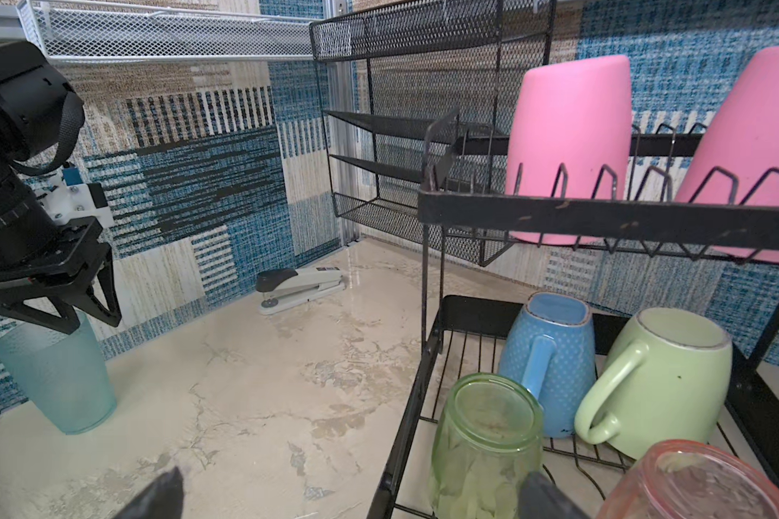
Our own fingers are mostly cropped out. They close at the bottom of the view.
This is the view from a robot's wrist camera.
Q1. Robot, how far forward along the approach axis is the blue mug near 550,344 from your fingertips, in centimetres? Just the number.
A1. 18.8

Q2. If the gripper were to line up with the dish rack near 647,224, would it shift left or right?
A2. right

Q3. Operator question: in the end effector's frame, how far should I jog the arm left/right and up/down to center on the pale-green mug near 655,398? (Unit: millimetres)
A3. right 236, down 110

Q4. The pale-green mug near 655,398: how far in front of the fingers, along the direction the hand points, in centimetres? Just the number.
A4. 16.0

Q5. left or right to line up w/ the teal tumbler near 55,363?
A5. left

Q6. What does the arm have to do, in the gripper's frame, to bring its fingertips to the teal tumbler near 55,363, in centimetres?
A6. left 29.9, down 13.6, forward 23.3

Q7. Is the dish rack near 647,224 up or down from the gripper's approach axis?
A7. up

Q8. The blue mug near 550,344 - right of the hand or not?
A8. Yep

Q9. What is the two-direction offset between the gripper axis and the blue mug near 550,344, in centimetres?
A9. right 16.1, down 8.2

